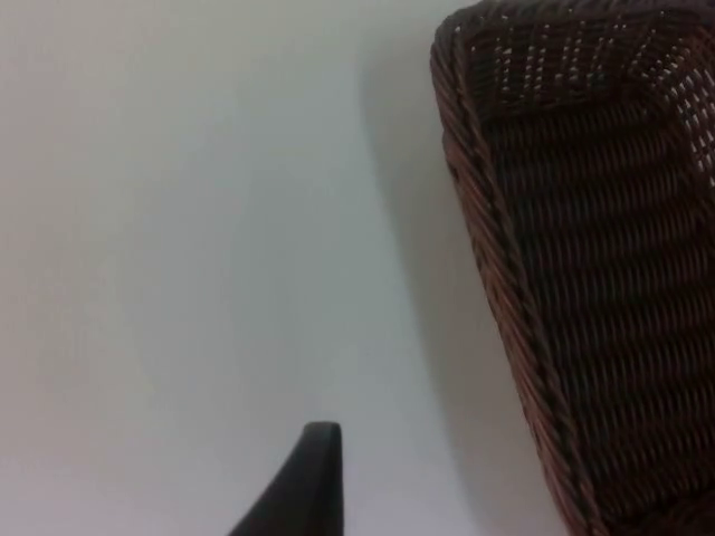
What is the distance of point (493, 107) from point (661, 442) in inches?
7.97

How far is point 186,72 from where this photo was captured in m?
0.381

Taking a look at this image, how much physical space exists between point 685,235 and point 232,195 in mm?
257

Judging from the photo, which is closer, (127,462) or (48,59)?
(127,462)

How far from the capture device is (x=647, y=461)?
1.163 ft

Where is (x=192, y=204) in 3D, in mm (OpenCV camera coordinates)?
(-88, -39, 359)

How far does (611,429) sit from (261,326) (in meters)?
0.187

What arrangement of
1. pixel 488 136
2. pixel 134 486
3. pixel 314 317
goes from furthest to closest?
pixel 488 136, pixel 314 317, pixel 134 486

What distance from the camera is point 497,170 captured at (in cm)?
38.7

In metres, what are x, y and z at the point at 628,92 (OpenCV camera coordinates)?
(0.161, -0.114, 0.417)

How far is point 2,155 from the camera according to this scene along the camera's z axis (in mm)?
347

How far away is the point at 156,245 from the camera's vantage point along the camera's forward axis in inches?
13.73

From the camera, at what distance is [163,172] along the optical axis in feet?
1.184

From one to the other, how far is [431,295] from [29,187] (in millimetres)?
212

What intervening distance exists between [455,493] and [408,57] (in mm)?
250

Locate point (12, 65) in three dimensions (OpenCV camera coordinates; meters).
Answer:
(-0.183, -0.113, 0.362)

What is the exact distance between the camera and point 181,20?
39.0cm

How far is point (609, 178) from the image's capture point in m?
0.398

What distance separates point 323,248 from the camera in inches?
14.39

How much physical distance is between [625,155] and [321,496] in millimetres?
342

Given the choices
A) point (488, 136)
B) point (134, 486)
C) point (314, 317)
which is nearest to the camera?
point (134, 486)

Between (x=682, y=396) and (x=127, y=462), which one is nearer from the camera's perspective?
(x=127, y=462)
